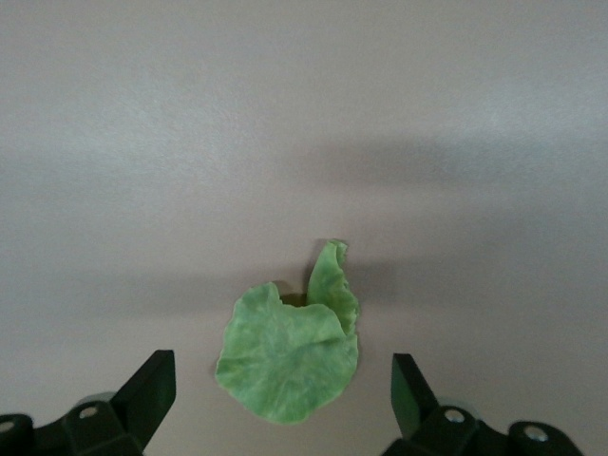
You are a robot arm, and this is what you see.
please estimate depth for point x=498, y=112
(A) 115 mm (B) 249 mm

(B) 249 mm

Depth to point x=193, y=223, please.
(A) 264 mm (B) 496 mm

(A) 264 mm

I want to know how far point x=230, y=347 is from the camera.
(A) 552 mm (B) 145 mm (C) 74 mm (D) 283 mm

(D) 283 mm

Estimate the distance that separates point x=230, y=347 and point x=17, y=406.
(A) 180 mm (B) 307 mm

(A) 180 mm

How distant is point x=526, y=158 from point x=498, y=112?
(A) 11 mm (B) 38 mm (C) 6 mm (D) 21 mm

(B) 38 mm

What is the Euclidean distance between point x=121, y=205 and point x=193, y=223?
(A) 109 mm (B) 226 mm (C) 469 mm (D) 52 mm

(D) 52 mm

